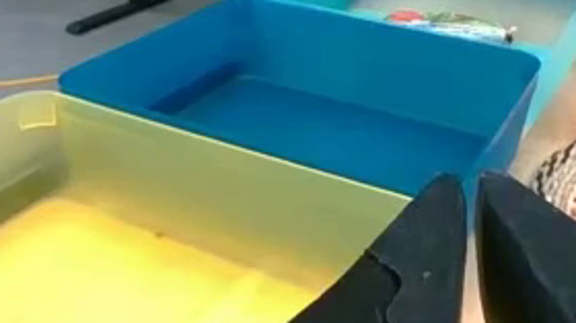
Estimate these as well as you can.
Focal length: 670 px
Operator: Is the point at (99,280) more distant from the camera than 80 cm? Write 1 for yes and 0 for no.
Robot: 0
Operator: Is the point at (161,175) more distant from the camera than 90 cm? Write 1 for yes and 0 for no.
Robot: 0
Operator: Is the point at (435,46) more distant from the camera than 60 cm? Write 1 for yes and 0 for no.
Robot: 0
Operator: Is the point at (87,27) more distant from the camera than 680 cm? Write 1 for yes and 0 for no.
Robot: 0
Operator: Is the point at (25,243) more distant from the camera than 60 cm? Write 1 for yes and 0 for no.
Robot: 0
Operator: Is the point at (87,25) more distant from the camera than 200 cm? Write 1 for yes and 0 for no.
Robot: 1
